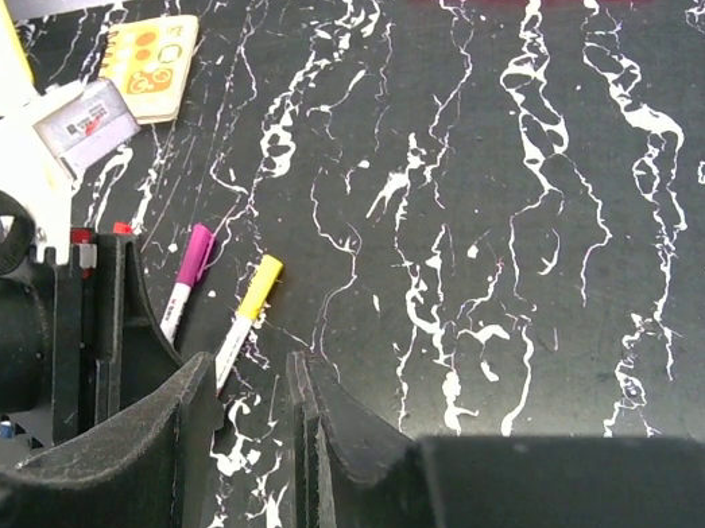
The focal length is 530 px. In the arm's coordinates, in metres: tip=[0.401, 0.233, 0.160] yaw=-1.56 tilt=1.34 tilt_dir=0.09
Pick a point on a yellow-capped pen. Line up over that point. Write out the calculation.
Yellow-capped pen: at (264, 278)
Going straight down, the gripper lands at: (350, 448)
Offset right in the picture ≈ -0.041 m
Offset up in the picture ≈ 0.098 m
Picture right, in the arm's axes = (cos(yaw), sin(yaw)) = (cos(-1.56), sin(-1.56)) = (0.011, -1.000)
Picture up, in the arm's axes = (-sin(yaw), cos(yaw)) = (1.000, 0.011)
Move = offset right × picture right + offset up × picture up = -0.041 × (0.011, -1.000) + 0.098 × (1.000, 0.011) = (0.098, 0.042) m
New position = tip + move = (0.401, 0.233) + (0.098, 0.042) = (0.499, 0.275) m
Distance to move = √(0.098² + 0.042²) = 0.107 m
Already lined up (within 0.02 m)? 0.107 ≥ 0.02, so no
